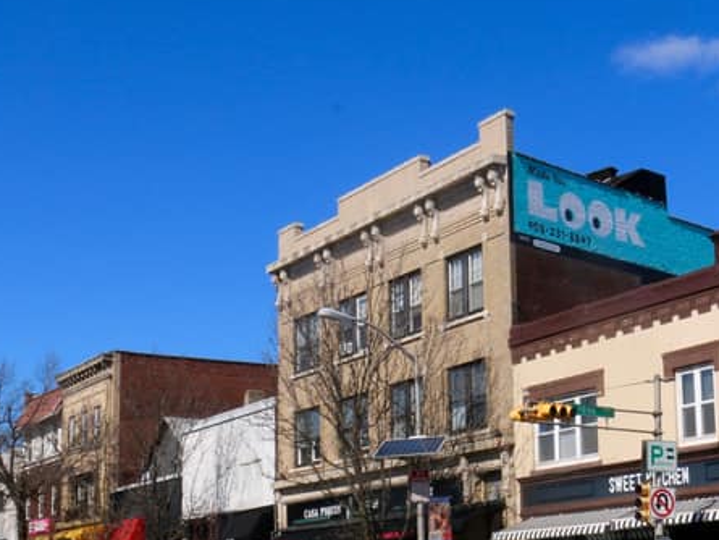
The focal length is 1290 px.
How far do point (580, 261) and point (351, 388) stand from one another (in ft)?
25.0

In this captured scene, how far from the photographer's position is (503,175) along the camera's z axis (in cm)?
3477

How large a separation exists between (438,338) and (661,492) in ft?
44.3

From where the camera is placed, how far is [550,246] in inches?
1398

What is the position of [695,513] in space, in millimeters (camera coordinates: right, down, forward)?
(6994, 5064, 26294)

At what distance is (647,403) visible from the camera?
29791mm

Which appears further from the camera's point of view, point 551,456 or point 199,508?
point 199,508

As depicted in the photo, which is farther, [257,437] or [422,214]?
[257,437]

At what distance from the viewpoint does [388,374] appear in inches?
1484

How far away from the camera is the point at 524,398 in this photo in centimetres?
3341

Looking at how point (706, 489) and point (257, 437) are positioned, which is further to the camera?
point (257, 437)

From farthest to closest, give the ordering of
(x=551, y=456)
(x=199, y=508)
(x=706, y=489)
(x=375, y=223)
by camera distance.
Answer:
(x=199, y=508)
(x=375, y=223)
(x=551, y=456)
(x=706, y=489)

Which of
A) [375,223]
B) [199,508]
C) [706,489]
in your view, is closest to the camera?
[706,489]

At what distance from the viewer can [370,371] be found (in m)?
37.0

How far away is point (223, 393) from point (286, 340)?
19.8 meters

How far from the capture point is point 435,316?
36840mm

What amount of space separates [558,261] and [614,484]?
7.81 m

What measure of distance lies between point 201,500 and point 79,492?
14.4m

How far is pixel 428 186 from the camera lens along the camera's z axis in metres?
37.7

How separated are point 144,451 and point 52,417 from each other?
1047 centimetres

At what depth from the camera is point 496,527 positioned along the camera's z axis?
3398 centimetres

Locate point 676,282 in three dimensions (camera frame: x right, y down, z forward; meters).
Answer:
(7.19, 0.27, 28.95)

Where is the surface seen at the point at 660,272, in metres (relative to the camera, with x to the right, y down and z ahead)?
(9.15, 0.06, 38.85)
